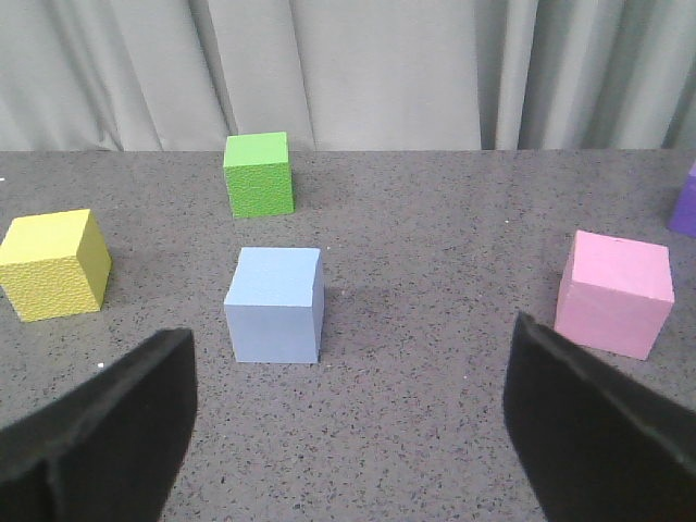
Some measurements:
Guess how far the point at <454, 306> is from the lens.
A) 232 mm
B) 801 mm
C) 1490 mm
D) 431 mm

D

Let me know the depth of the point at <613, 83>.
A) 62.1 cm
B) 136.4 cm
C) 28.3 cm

A

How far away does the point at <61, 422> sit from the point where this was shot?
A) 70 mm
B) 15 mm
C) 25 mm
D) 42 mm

A

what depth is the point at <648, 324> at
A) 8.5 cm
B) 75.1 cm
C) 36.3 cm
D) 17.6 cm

C

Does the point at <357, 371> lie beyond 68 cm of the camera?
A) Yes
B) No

B

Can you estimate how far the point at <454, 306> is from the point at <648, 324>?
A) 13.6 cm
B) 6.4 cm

A

